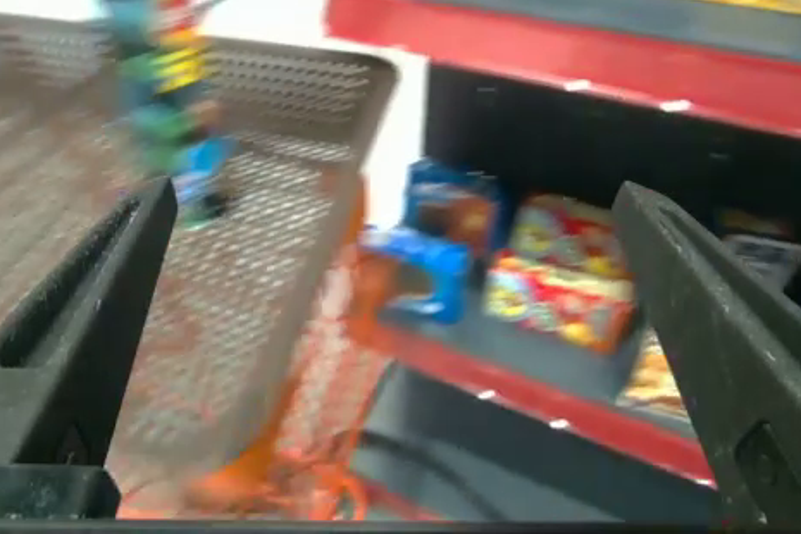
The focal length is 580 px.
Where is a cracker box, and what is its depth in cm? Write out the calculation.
Pixel: (574, 304)
Edge pixels: (485, 285), (628, 319)
Apparent size = sqrt((628 - 485)^2 + (319 - 285)^2) = 147 px
Physical size ≈ 15.8 cm
Depth = focal length * physical size / apparent size = 580 * 15.8 / 147 = 62.3 cm
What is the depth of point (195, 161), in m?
0.388
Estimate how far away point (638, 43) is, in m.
0.375
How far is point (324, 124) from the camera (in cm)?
48.8
